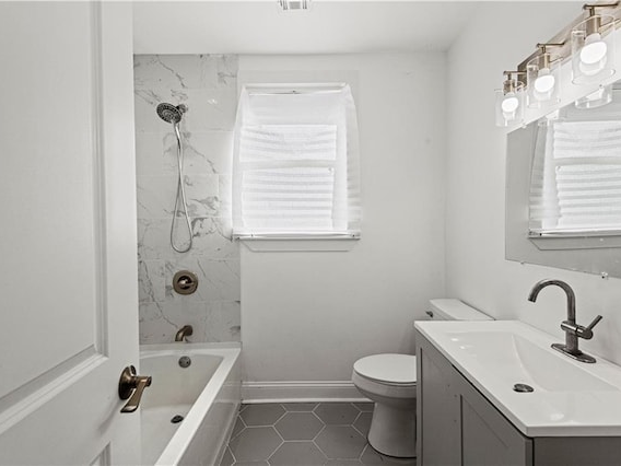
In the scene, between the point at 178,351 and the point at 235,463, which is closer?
the point at 235,463

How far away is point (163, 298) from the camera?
274 centimetres

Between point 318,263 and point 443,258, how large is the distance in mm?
896

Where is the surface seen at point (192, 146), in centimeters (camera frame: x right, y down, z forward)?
(-83, -62, 271)

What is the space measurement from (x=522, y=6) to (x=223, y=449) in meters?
2.69

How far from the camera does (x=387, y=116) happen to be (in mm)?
2722

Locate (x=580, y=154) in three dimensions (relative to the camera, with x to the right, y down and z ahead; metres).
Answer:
(0.92, -0.27, 1.30)

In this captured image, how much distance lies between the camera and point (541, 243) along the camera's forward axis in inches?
59.2

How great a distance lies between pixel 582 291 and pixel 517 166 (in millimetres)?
602

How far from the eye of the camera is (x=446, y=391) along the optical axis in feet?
4.46

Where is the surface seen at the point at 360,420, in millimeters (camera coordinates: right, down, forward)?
(320, 1202, 2451)

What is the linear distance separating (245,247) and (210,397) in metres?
1.06

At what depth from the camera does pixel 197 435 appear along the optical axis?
5.46ft

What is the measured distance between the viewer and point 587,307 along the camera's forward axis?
131 centimetres

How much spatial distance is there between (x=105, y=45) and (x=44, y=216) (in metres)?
0.41

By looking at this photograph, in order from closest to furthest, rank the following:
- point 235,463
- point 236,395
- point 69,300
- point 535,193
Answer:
point 69,300 → point 535,193 → point 235,463 → point 236,395

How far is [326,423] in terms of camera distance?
2.42m

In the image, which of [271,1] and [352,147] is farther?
[352,147]

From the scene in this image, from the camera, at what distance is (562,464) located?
831mm

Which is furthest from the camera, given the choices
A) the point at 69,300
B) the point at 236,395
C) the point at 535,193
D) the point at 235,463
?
the point at 236,395

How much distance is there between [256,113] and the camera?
2.70m

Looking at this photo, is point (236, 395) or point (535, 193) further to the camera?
point (236, 395)

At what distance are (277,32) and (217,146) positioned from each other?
847mm
